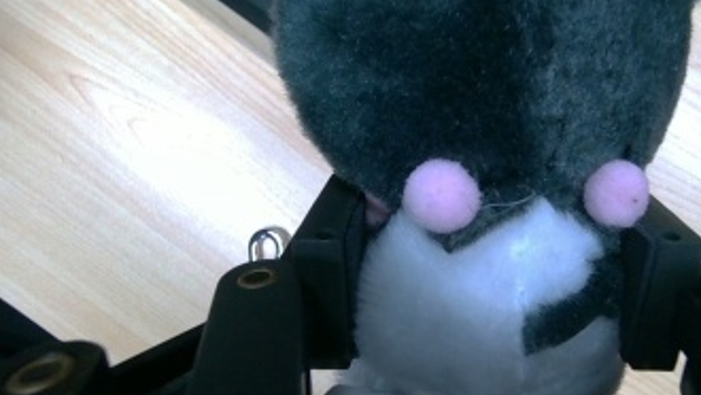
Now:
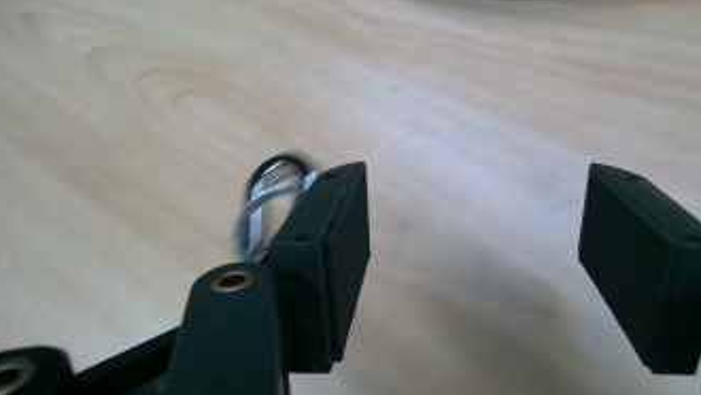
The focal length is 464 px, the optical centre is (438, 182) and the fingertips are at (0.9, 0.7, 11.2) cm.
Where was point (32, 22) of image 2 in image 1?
[77, 84]
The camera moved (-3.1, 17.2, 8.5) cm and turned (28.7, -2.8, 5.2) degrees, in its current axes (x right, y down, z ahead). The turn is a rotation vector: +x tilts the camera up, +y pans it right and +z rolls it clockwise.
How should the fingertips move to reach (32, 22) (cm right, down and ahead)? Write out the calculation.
Same point in image 1: (77, 84)
Lens distortion: small
Corrected for the turn = (77, 84) rotated by (-28.7, 2.8, -5.2) degrees = (103, 354)
Parallax in y = 354 - 22 = 332 px
Pixels from centre = 354 - 182 = 172 px
Depth = (focal length × move down - pixels from centre × move ahead) / parallax = (464 × 17.2 - 172 × 8.5) / 332 = (7980.8 - 1462) / 332 = 6518.8 / 332 = 19.6 cm
Right of the camera ≈ -17.3 cm
Down from the camera ≈ -6.8 cm
Offset = (right, down, depth) - fingertips = (-17.3, -6.8, 19.6) - (0.9, 0.7, 11.2) = (-18.2, -7.5, 8.4) cm
Would the fingertips close on that exact spot? no
